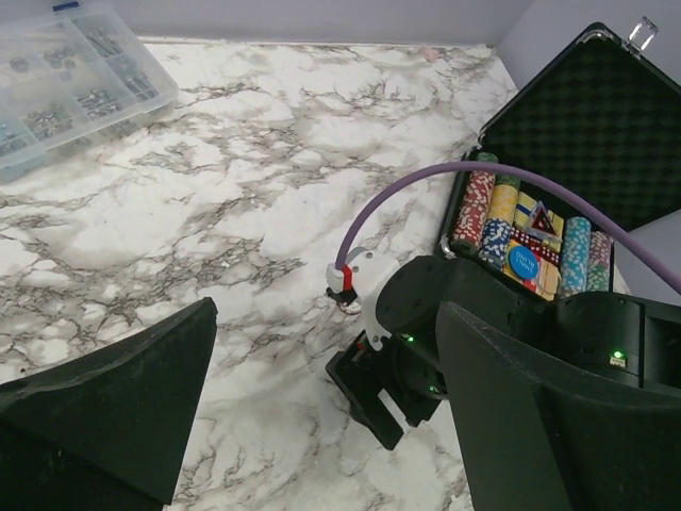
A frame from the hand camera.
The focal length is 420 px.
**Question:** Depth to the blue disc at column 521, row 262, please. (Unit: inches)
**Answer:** ~22.8 inches

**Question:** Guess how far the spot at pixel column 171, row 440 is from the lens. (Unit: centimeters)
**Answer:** ~11.4 centimeters

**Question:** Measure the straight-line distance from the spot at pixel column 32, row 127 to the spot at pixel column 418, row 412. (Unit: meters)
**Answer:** ~0.453 meters

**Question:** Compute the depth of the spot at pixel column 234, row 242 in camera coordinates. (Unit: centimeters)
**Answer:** ~46.5 centimeters

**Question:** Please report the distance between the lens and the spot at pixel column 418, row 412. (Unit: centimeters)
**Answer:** ~35.9 centimeters

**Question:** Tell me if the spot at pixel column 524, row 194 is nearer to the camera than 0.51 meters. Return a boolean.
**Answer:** false

